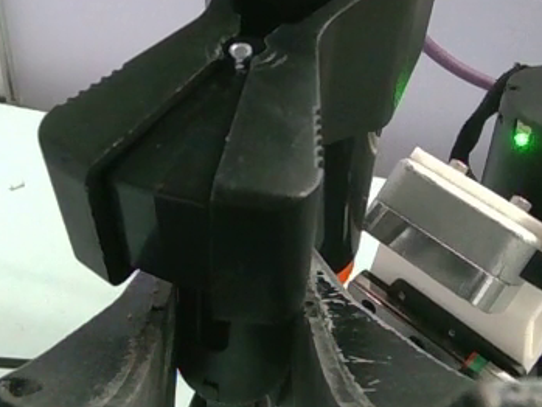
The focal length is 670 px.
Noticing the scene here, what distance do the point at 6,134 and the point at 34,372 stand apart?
30.13 inches

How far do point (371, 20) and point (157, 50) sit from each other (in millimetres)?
37

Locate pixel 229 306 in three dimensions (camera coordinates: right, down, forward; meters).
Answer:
(-0.006, 0.014, 0.093)

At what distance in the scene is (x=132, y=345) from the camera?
3.53 inches

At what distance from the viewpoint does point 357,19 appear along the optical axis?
0.11 m

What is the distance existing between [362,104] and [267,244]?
49mm

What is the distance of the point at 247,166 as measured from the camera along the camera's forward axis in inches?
3.29

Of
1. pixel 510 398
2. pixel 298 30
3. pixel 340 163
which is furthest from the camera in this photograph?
pixel 340 163

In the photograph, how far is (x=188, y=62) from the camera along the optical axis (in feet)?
0.32

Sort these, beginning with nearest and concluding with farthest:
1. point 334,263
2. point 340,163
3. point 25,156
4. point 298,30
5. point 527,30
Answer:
1. point 298,30
2. point 340,163
3. point 334,263
4. point 527,30
5. point 25,156

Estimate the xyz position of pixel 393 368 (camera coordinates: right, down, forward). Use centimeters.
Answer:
(1.5, 2.0, 8.2)

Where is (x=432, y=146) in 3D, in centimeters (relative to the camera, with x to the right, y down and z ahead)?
(18.7, -6.7, 78.3)

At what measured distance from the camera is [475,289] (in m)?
0.17

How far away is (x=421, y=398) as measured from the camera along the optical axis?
7.1 centimetres

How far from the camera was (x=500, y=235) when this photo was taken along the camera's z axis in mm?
168

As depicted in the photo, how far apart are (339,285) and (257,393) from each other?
27mm

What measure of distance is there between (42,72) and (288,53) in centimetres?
84.2

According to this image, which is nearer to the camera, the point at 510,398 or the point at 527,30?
the point at 510,398

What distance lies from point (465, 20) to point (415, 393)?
680 mm

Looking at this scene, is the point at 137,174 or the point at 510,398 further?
the point at 137,174

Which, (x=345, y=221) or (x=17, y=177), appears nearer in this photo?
(x=345, y=221)

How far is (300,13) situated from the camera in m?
0.11

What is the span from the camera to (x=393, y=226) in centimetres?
18.3
